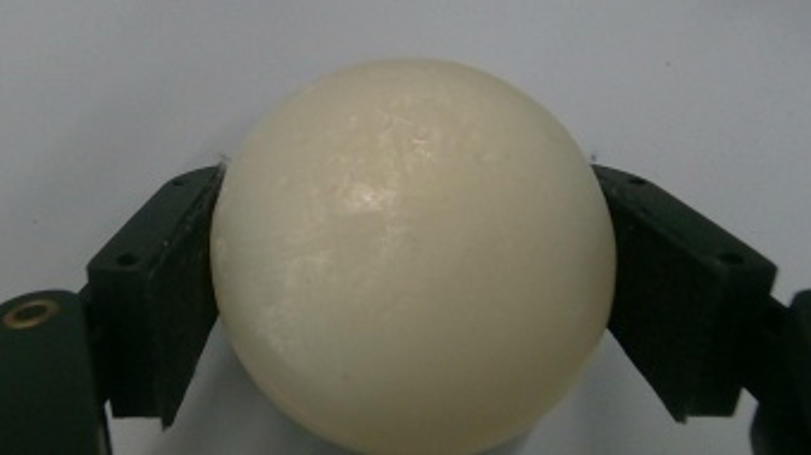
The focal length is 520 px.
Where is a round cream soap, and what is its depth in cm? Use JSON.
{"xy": [413, 244], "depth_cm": 7.0}
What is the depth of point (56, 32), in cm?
13.6
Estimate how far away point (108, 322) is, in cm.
6.6
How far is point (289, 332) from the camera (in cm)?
7.0
